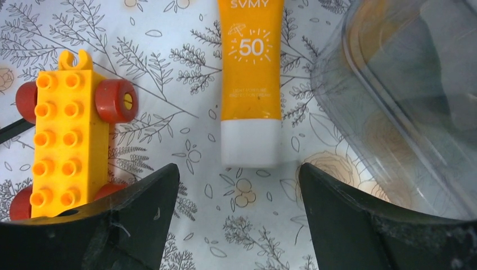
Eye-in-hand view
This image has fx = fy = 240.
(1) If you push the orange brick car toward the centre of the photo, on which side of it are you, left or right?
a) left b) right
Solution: a
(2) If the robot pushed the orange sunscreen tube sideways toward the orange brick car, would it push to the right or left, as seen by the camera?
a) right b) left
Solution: b
